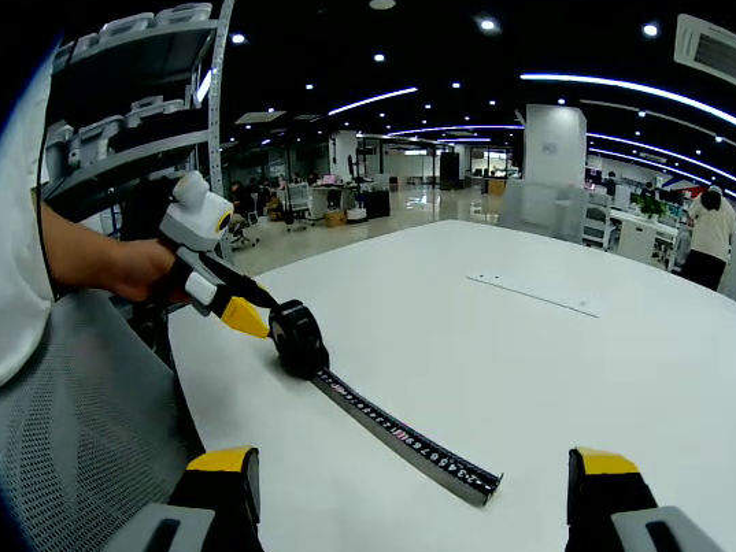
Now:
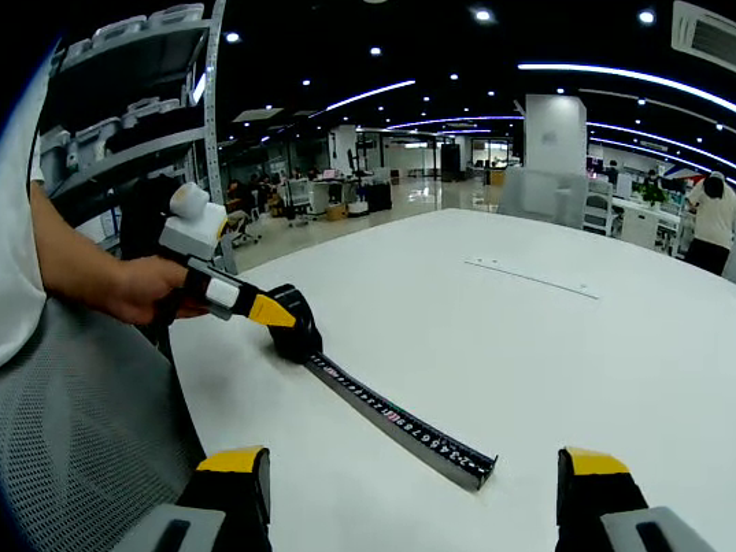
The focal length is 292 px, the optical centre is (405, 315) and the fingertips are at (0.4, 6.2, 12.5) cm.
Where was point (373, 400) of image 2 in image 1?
[382, 419]
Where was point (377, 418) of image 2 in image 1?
[386, 436]
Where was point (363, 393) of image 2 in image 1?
[372, 412]
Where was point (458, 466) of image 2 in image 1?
[466, 483]
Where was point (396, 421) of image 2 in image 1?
[405, 439]
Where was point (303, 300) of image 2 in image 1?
[311, 318]
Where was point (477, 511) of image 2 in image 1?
[483, 525]
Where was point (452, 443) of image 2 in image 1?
[460, 461]
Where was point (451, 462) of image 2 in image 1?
[459, 479]
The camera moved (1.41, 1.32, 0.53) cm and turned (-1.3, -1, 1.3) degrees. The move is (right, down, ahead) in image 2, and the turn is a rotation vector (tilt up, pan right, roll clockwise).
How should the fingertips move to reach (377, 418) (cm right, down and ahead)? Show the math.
Same point in image 1: (386, 436)
Lens distortion: small
With the camera's turn undone = (386, 436) rotated by (1.3, 1, -1.3) degrees = (394, 429)
Shift in x = 394 - 377 = 17 px
Pixels from centre = 394 - 405 = -11 px
Depth = (focal length * move right - pixels from centre * move ahead) / shift = (292 * 1.41 - (-11) * 0.53) / 17 = (411.72 - (-5.83)) / 17 = 417.55 / 17 = 24.6 cm
Right of the camera ~ -2.5 cm
Down from the camera ~ 9.1 cm
Offset = (right, down, depth) - fingertips = (-2.5, 9.1, 24.6) - (0.4, 6.2, 12.5) = (-2.9, 2.9, 12.1) cm
Between the fingers? no
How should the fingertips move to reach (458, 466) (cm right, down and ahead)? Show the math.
Same point in image 1: (466, 483)
Lens distortion: too large to triangulate
Depth ~ 19.9 cm
Right of the camera ~ 4.0 cm
Down from the camera ~ 11.5 cm
Offset = (right, down, depth) - fingertips = (4.0, 11.5, 19.9) - (0.4, 6.2, 12.5) = (3.6, 5.3, 7.4) cm
Between the fingers? no
